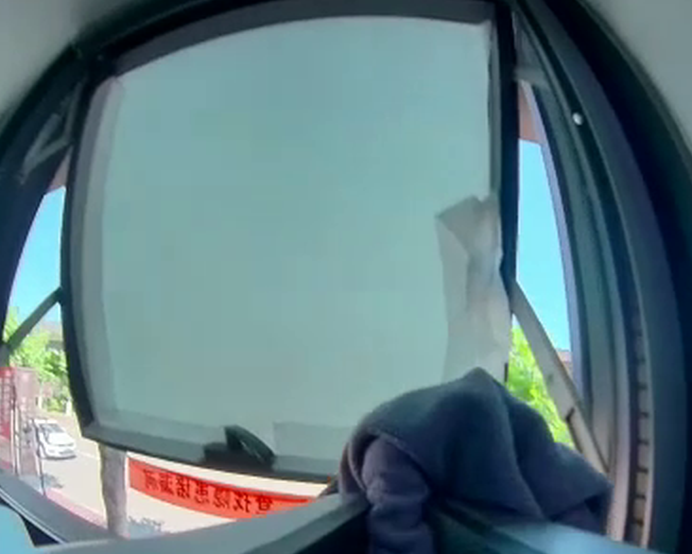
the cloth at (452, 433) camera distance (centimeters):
7.2
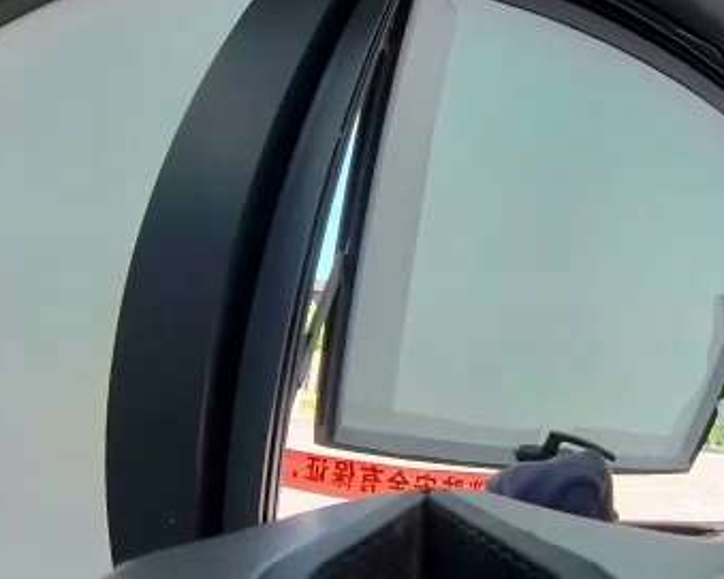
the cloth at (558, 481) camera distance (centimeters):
12.2
